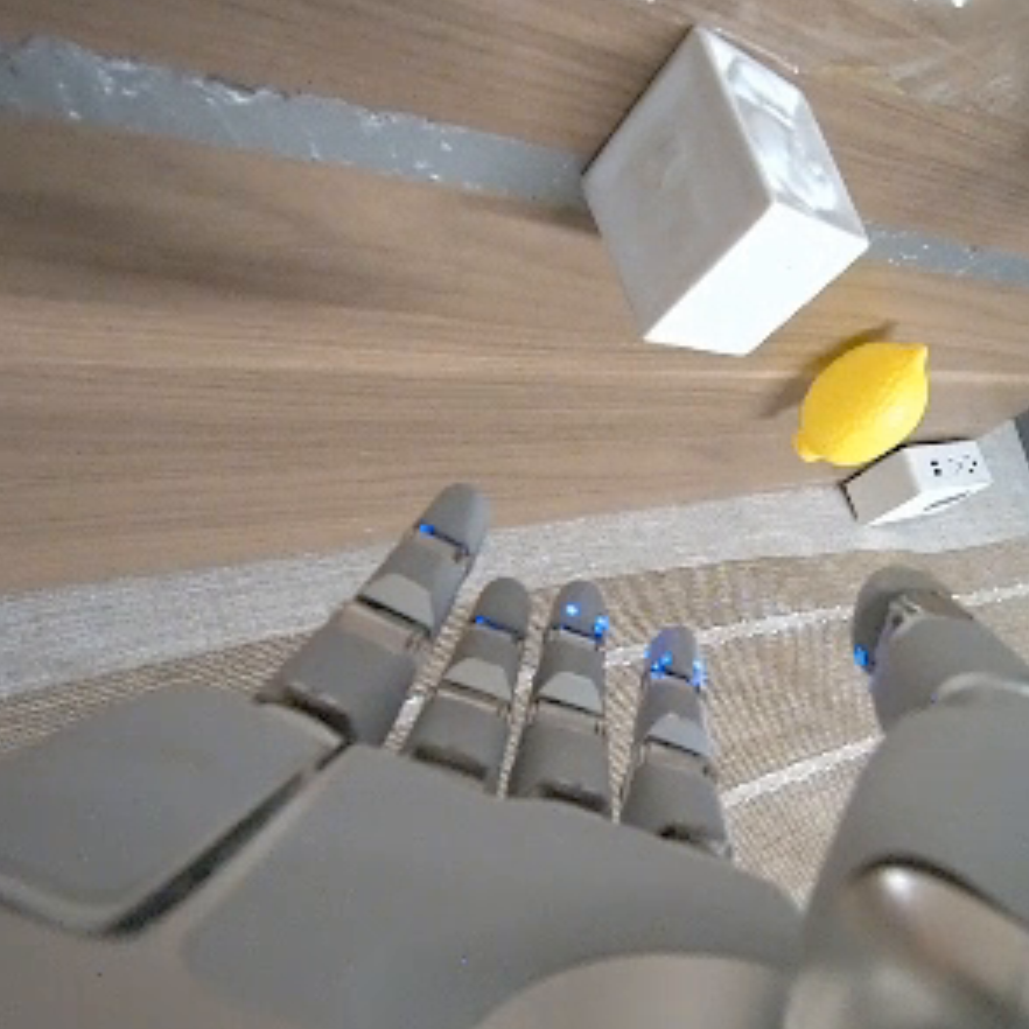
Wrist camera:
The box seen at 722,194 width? About 6.9 cm.
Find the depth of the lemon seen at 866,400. About 43.2 cm.
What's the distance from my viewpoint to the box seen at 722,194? About 20.6 cm.
